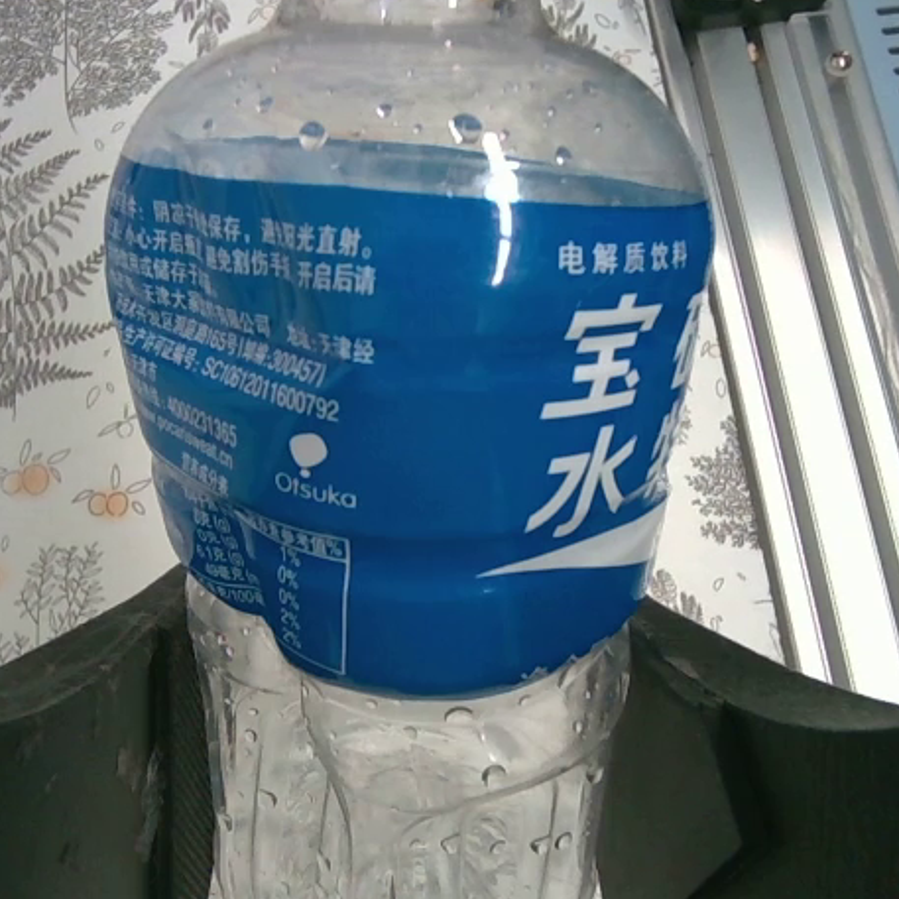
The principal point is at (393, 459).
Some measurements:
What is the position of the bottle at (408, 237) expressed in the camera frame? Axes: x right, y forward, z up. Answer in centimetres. 0.1, 5.5, 1.6
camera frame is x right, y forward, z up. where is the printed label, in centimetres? 0.1, 6.0, 0.5
